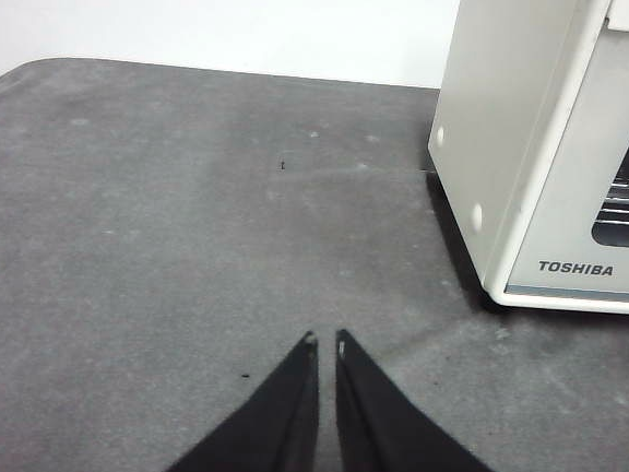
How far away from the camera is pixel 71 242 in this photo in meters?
0.34

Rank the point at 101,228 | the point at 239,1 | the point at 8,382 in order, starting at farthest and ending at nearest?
the point at 239,1 → the point at 101,228 → the point at 8,382

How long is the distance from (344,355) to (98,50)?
694mm

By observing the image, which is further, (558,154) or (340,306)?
(340,306)

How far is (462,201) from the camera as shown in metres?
0.33

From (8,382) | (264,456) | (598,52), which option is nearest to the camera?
(264,456)

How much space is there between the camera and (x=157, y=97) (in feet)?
1.92

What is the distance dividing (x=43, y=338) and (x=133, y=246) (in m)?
0.09

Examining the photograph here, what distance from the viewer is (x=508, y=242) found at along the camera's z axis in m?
0.26

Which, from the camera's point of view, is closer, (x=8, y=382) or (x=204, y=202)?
(x=8, y=382)

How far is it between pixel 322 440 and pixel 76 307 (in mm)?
163

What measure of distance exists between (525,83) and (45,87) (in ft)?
1.79

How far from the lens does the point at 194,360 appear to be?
10.51 inches

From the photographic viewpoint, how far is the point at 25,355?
0.26 m

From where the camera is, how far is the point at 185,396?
0.814 feet

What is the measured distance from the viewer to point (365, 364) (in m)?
0.10

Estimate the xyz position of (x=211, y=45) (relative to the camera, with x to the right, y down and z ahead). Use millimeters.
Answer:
(-138, -255, 664)

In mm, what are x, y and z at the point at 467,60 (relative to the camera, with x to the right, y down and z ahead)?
(106, -121, 338)

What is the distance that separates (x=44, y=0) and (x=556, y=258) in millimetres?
675

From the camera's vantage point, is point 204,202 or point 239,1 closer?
point 204,202

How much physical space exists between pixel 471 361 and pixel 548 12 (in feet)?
0.60

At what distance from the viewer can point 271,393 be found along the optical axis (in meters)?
0.09

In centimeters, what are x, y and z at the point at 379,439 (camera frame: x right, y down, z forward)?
(1.0, 3.1, 7.5)
